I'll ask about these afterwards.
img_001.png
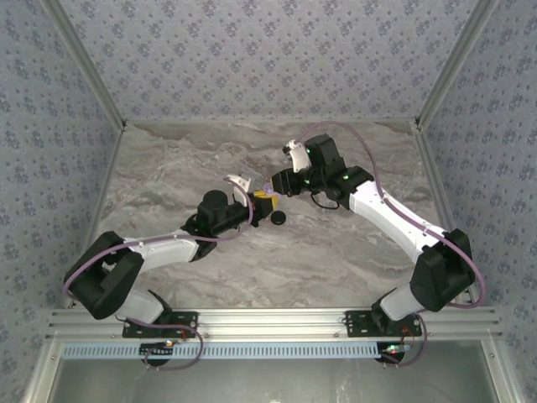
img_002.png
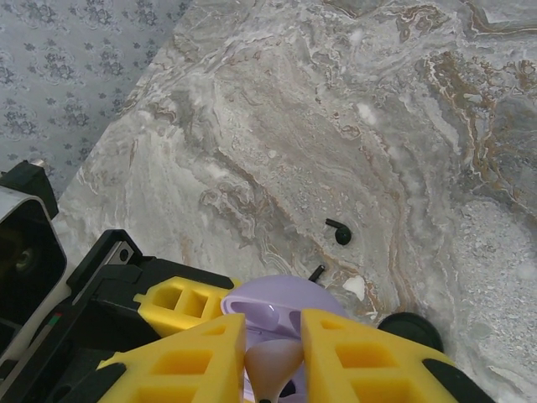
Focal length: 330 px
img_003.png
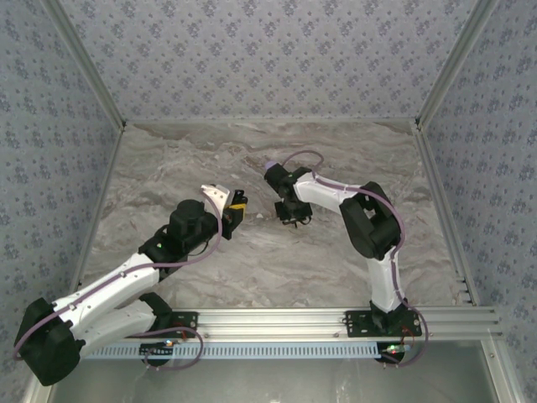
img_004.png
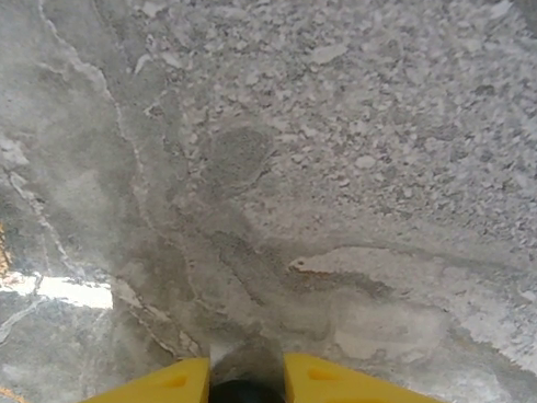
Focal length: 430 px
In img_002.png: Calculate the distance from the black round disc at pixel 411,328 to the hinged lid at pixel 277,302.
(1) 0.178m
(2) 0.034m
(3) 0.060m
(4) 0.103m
(1)

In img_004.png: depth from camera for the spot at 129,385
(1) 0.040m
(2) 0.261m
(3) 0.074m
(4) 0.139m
(3)

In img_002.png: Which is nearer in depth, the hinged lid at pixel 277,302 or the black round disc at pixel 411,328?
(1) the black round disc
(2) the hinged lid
(2)

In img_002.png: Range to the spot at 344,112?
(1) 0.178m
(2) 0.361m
(2)

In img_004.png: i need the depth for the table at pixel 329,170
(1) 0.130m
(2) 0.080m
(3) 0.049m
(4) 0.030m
(2)

